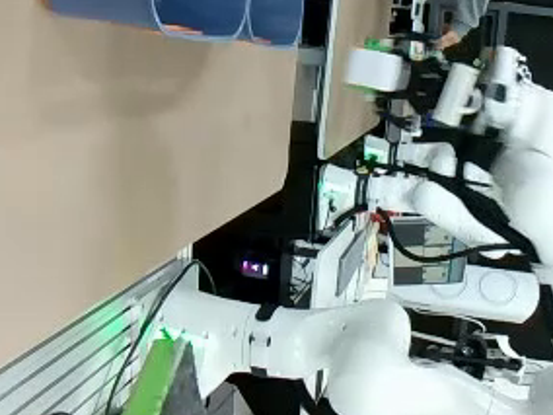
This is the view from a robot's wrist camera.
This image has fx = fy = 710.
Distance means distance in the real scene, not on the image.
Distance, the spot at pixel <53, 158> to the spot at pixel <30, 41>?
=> Approximately 9.3 centimetres
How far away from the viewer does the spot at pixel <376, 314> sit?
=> Approximately 107.3 centimetres
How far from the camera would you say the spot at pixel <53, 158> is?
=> Approximately 51.8 centimetres
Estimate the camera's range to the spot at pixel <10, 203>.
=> Approximately 47.3 centimetres
